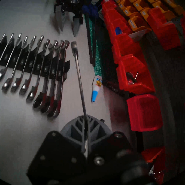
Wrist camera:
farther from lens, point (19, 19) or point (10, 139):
Point (19, 19)
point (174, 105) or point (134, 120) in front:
Point (134, 120)
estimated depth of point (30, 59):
18.8cm
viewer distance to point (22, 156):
14.5cm
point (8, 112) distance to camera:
15.2cm
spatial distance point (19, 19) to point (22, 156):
37.7cm
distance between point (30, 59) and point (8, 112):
12.5cm
